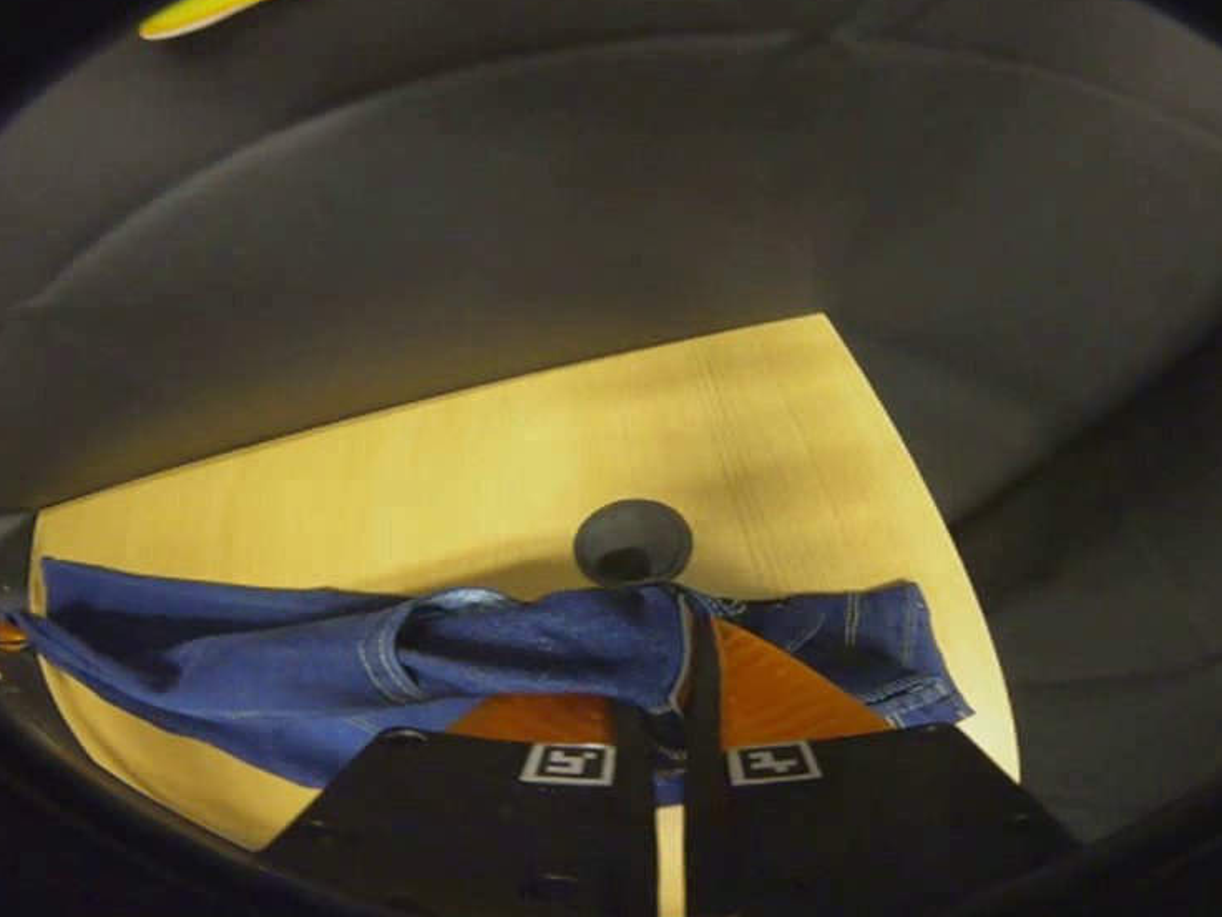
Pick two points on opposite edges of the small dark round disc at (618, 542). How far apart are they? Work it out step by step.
True size ≈ 5.2 cm
Opposite edges: (573, 545), (692, 539)
Size in pixels = √((692 - 573)² + (545 - 539)²) = 119 px
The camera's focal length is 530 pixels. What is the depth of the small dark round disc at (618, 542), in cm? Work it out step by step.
Depth = focal length · true size / size in pixels = 530 · 5.2 / 119 = 23.2 cm
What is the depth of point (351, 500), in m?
0.251
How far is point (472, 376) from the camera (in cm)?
27.4
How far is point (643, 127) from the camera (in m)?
0.152
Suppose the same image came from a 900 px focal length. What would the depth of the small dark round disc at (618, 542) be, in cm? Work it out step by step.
Depth = focal length · true size / size in pixels = 900 · 5.2 / 119 = 39.3 cm
